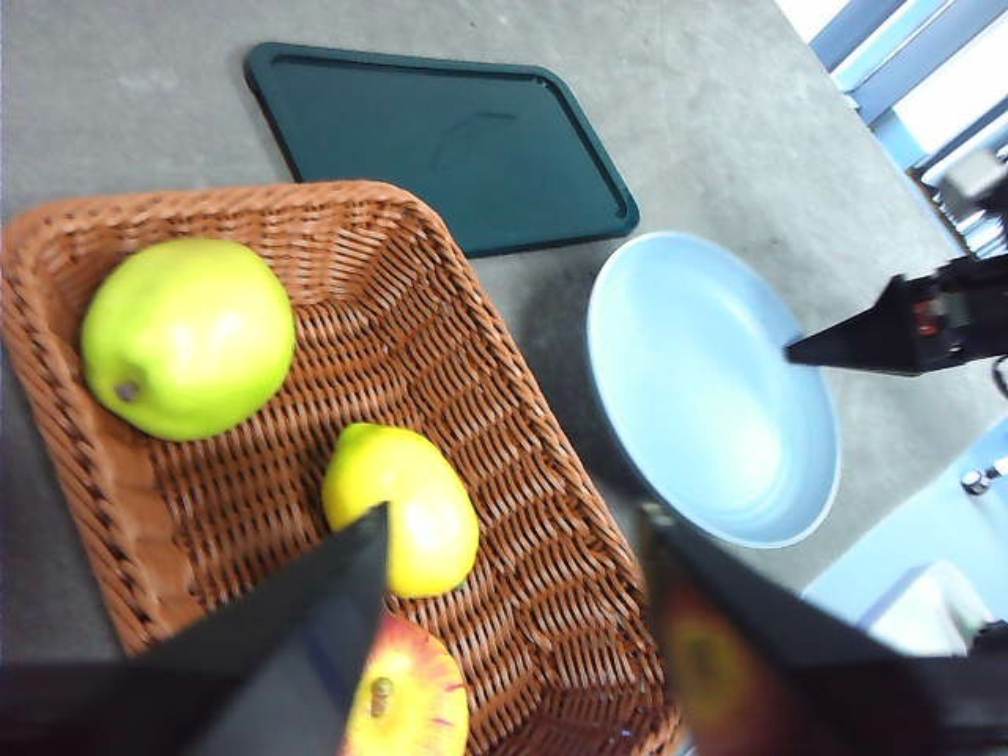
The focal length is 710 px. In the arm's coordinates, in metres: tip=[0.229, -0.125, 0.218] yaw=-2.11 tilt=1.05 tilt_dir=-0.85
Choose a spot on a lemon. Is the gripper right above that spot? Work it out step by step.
Lemon: at (405, 504)
Where the gripper would land: (263, 735)
Gap right in the picture ≈ 0.027 m
Gap up in the picture ≈ 0.076 m
Picture right, in the arm's axes = (cos(yaw), sin(yaw)) = (cos(-2.11), sin(-2.11)) = (-0.513, -0.858)
Picture up, in the arm's axes = (-sin(yaw), cos(yaw)) = (0.858, -0.513)
Move = gap right × picture right + gap up × picture up = 0.027 × (-0.513, -0.858) + 0.076 × (0.858, -0.513) = (0.051, -0.062) m
Goal = tip + move = (0.229, -0.125) + (0.051, -0.062) = (0.280, -0.187) m
Length of the move = √(0.051² + (-0.062)²) = 0.080 m
Lined up (within 0.02 m)? 0.080 ≥ 0.02, so no
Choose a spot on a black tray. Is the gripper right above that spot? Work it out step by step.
Black tray: at (441, 148)
Where the gripper would land: (263, 735)
Gap right in the picture ≈ 0.044 m
Gap up in the picture ≈ 0.362 m
Picture right, in the arm's axes = (cos(yaw), sin(yaw)) = (cos(-2.11), sin(-2.11)) = (-0.513, -0.858)
Picture up, in the arm's axes = (-sin(yaw), cos(yaw)) = (0.858, -0.513)
Move = gap right × picture right + gap up × picture up = 0.044 × (-0.513, -0.858) + 0.362 × (0.858, -0.513) = (0.288, -0.223) m
Goal = tip + move = (0.229, -0.125) + (0.288, -0.223) = (0.517, -0.348) m
Length of the move = √(0.288² + (-0.223)²) = 0.364 m
Lined up (within 0.02 m)? 0.364 ≥ 0.02, so no
